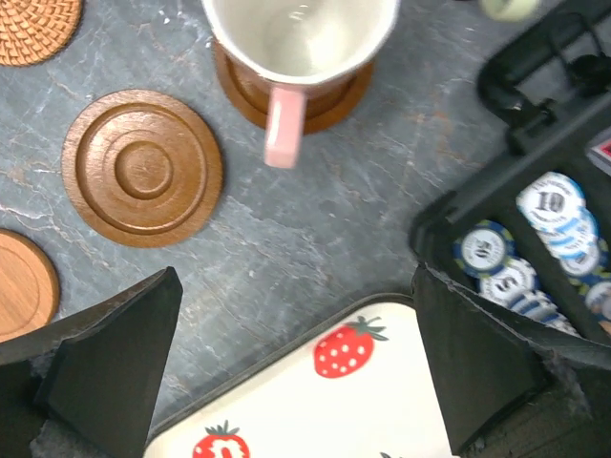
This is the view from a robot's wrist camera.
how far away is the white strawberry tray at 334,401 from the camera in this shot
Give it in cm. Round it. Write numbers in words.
thirty-three centimetres
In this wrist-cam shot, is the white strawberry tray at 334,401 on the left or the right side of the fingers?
right
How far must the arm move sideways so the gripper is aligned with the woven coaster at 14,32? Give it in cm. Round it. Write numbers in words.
left nineteen centimetres
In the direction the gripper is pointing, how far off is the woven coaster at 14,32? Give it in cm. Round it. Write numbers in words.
nineteen centimetres
